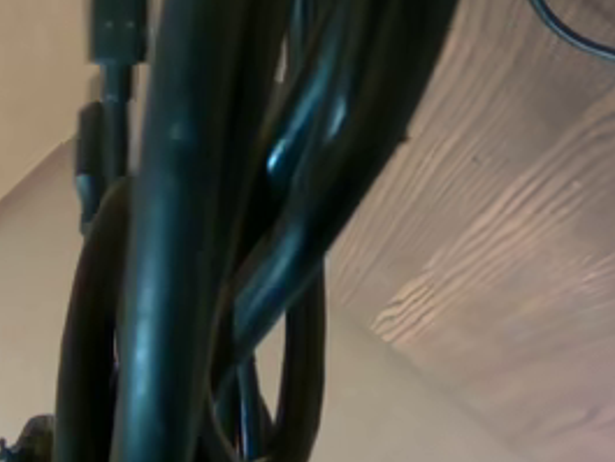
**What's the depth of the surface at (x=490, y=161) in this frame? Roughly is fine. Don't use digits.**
nineteen inches

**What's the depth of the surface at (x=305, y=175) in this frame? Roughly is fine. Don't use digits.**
three inches

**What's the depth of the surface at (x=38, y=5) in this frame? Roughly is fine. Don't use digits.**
twenty-four inches

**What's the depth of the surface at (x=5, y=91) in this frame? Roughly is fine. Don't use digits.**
twenty-seven inches

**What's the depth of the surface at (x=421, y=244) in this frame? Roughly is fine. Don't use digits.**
twenty-five inches

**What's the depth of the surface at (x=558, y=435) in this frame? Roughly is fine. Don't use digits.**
thirty inches

